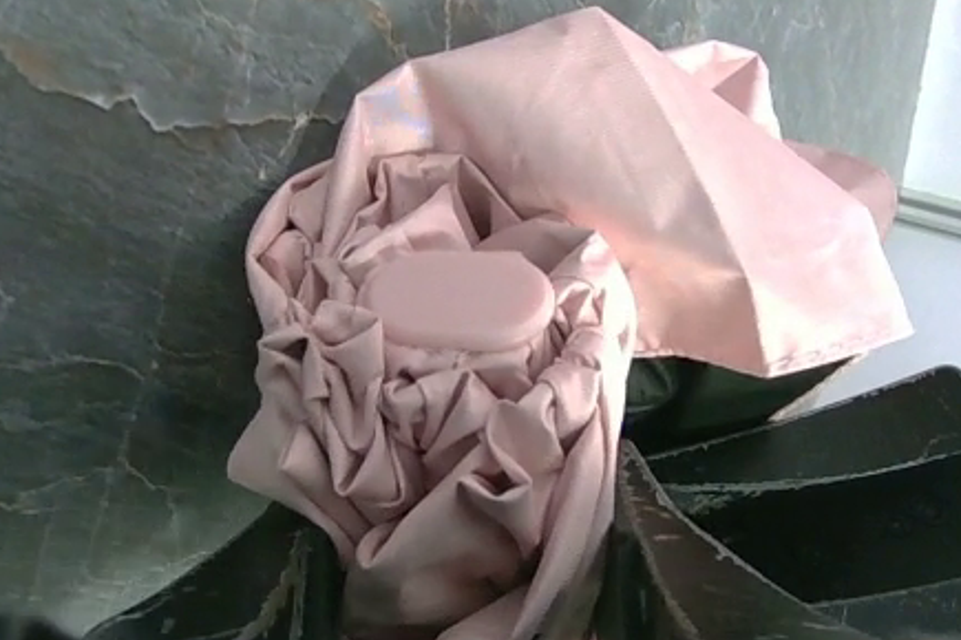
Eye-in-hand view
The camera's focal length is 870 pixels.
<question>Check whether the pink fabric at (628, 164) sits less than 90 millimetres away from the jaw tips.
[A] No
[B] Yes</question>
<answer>[B] Yes</answer>
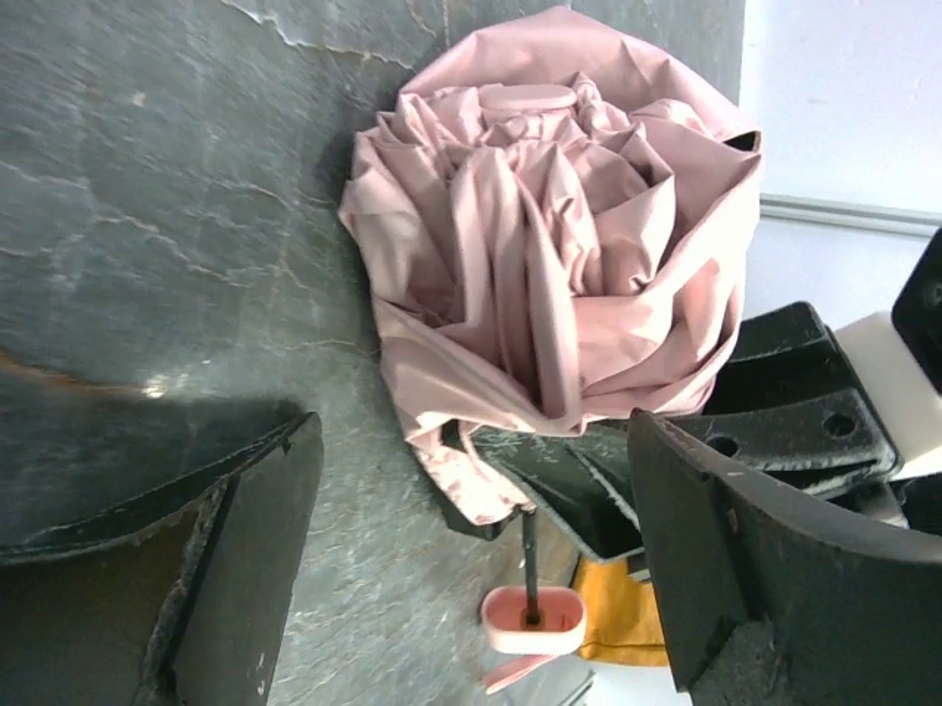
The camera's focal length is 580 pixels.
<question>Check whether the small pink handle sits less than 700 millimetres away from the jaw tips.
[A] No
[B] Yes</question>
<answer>[B] Yes</answer>
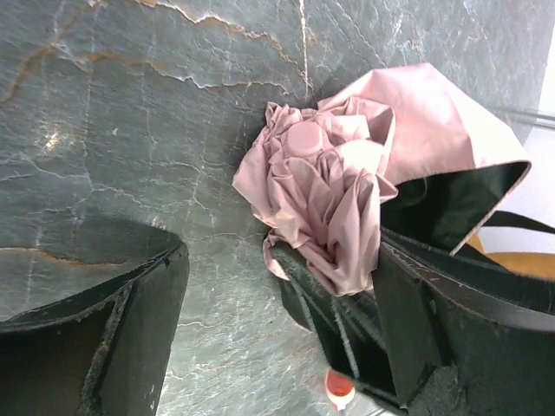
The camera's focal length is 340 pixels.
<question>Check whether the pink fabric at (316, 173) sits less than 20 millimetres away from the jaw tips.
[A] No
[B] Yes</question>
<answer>[A] No</answer>
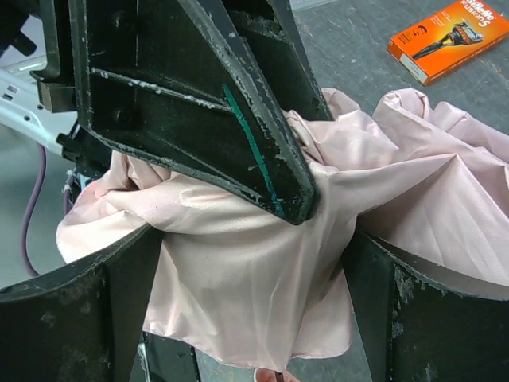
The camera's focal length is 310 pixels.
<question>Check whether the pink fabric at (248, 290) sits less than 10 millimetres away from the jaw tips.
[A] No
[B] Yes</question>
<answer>[A] No</answer>
